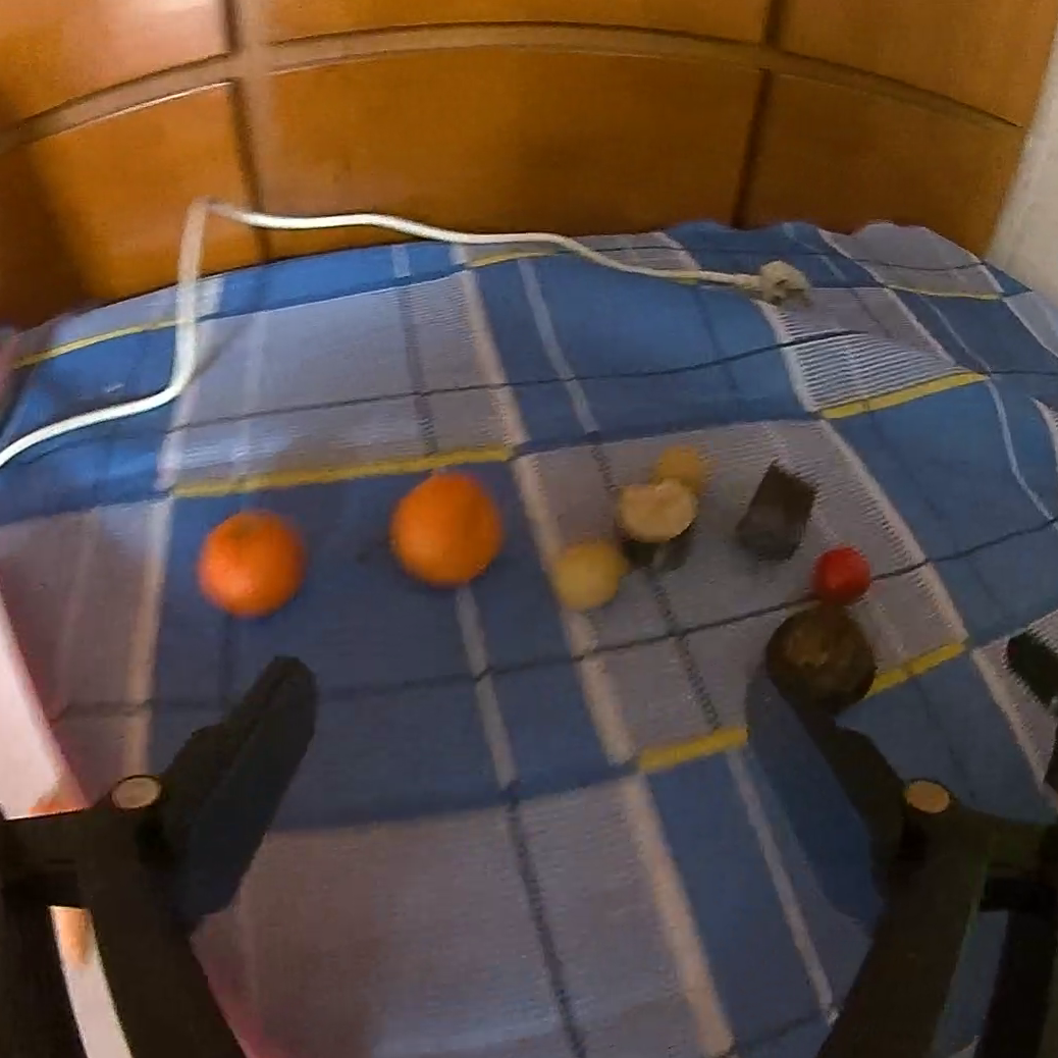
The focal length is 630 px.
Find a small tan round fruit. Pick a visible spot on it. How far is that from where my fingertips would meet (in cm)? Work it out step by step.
Where the fingertips would meet: pixel (527, 653), depth ≈ 13.1 cm
Small tan round fruit: pixel (587, 573), depth ≈ 23.3 cm
Ahead = object depth - fingertip depth = 23.3 - 13.1 = 10.2 cm
Right of the fingertips ≈ 2.2 cm
Down from the fingertips ≈ -0.3 cm
Distance = sqrt(ahead^2 + right^2 + down^2) = sqrt(10.2^2 + 2.2^2 + (-0.3)^2) = 10.4 cm
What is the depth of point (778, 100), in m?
0.41
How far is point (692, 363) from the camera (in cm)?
34.9
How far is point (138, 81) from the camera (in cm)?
29.3
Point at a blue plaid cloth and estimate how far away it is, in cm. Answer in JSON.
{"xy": [531, 873], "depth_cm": 17.2}
